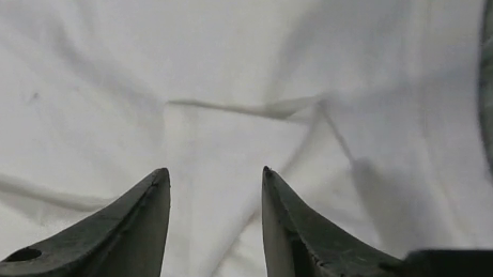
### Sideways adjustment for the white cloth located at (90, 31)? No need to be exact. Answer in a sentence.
I'd say 79 mm left.

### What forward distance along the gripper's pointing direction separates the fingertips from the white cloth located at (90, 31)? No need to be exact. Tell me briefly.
124 mm.

